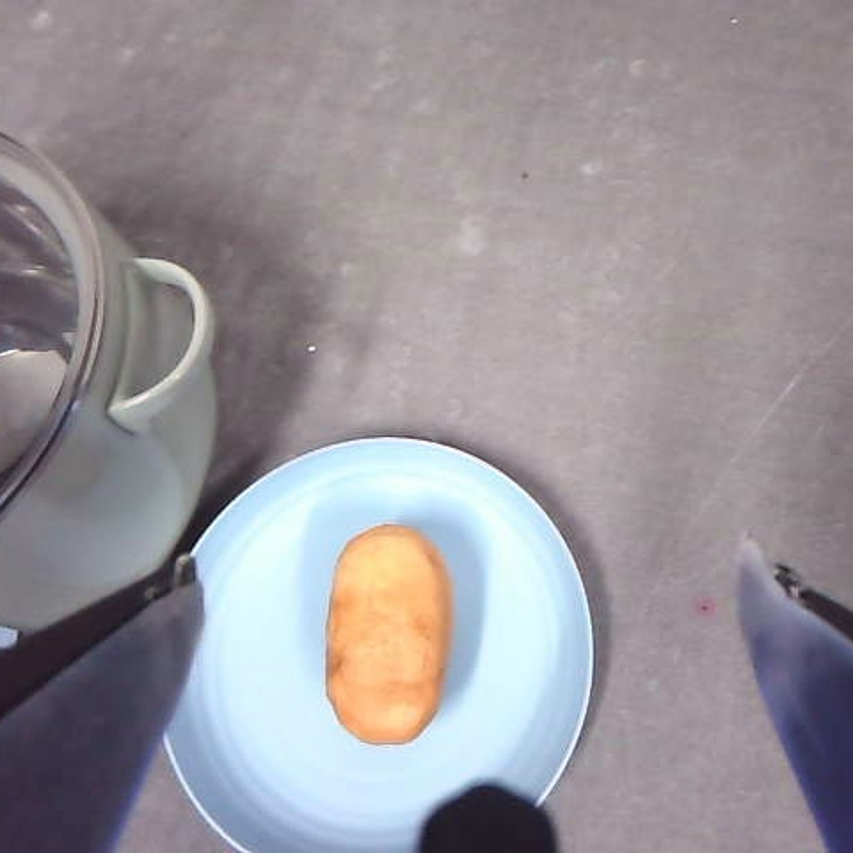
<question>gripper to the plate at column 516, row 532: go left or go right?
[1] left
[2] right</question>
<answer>2</answer>
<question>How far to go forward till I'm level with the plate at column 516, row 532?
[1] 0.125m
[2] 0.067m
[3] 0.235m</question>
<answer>3</answer>
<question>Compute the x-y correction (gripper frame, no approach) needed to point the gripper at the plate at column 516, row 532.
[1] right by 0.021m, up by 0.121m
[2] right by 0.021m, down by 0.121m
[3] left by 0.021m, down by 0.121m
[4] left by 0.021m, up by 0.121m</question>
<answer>2</answer>
